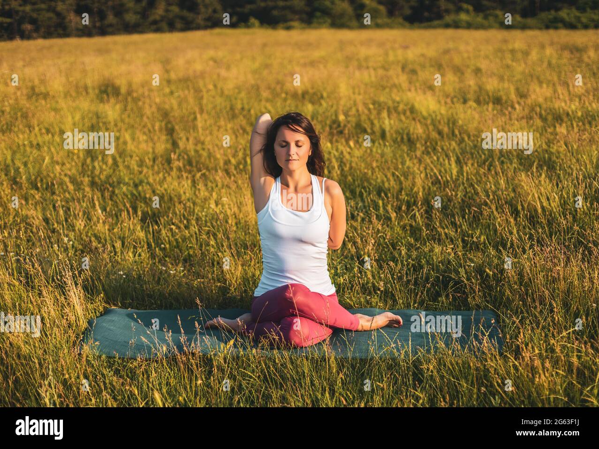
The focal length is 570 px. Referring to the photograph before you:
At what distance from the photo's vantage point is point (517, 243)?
4.63m

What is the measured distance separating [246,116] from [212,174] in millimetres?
3004

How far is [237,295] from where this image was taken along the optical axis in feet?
14.1

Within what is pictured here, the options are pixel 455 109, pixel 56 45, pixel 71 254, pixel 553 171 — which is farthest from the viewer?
pixel 56 45

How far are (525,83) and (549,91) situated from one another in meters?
1.22

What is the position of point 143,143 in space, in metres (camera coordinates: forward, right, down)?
(7.71, -2.11, -1.09)

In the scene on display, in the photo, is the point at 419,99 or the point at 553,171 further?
the point at 419,99

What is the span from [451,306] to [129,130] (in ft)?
19.6

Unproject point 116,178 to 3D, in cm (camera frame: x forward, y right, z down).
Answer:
(656, -211, -53)

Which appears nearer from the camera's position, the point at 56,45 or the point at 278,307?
the point at 278,307

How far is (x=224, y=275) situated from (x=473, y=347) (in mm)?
2002

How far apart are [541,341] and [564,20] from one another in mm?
18906

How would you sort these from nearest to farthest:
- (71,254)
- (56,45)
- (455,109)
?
(71,254) < (455,109) < (56,45)

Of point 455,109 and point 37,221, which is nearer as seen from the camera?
point 37,221

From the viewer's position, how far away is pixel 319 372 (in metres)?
3.16

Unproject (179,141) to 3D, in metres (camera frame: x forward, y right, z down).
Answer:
(7.74, -1.63, -1.12)

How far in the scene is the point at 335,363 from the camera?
10.7 ft

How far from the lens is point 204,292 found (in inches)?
170

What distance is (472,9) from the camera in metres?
26.4

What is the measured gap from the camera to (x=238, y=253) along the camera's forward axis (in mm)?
4873

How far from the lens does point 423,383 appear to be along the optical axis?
3.08 m

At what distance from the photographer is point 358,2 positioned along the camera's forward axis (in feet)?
91.3

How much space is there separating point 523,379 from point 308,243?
4.60 ft
